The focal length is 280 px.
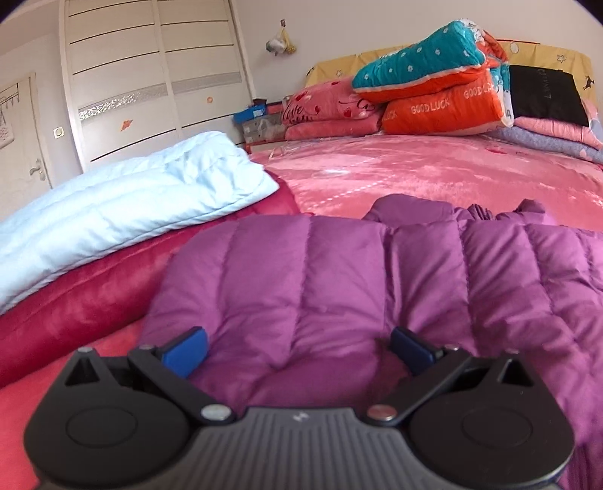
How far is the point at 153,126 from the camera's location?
1682 mm

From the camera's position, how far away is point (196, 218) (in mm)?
238

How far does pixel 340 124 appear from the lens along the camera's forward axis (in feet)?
3.955

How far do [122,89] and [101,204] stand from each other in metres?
2.068

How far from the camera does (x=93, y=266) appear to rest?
0.201 metres

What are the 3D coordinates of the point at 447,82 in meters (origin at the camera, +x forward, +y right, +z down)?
(0.750, 0.531, -0.665)

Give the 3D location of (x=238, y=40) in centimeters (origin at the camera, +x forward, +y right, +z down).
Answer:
(186.9, -57.2, -204.3)

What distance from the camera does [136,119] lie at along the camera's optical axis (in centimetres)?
157.4

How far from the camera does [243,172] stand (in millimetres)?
257

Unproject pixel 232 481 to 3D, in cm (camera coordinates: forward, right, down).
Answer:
(4.0, -1.3, 4.1)

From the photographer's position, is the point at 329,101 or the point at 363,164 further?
the point at 329,101

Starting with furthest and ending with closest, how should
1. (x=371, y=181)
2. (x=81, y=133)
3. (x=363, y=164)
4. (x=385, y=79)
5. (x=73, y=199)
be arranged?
1. (x=81, y=133)
2. (x=385, y=79)
3. (x=363, y=164)
4. (x=371, y=181)
5. (x=73, y=199)

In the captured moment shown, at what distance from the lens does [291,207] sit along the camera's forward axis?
0.295 m

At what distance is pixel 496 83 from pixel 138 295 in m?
1.234

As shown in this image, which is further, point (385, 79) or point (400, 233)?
point (385, 79)

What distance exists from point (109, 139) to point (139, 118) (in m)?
0.271

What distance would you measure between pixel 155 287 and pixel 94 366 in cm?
16.9

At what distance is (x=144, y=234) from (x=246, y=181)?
0.107 meters

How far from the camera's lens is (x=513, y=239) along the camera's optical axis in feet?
0.402

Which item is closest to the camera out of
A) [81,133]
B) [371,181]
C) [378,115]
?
[371,181]

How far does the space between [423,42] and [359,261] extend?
1079mm

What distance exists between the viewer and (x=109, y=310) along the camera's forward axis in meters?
0.204

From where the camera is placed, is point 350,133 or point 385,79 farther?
point 350,133
